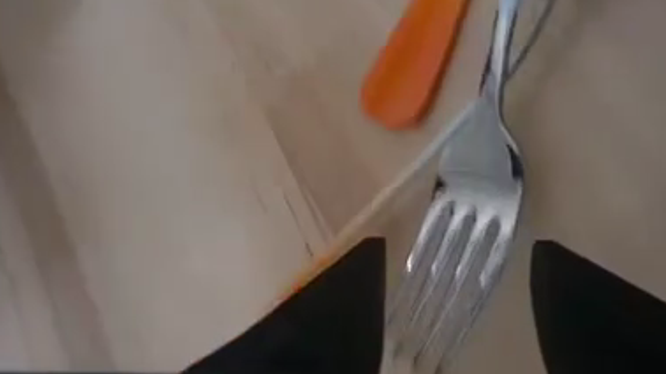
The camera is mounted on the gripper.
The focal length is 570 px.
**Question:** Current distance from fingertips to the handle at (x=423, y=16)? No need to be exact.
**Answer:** 73 mm, roughly.

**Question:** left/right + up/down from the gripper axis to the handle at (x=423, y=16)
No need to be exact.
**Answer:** You'd move 9 mm left and 42 mm up.

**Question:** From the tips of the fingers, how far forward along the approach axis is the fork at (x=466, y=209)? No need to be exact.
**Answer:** Approximately 30 mm.

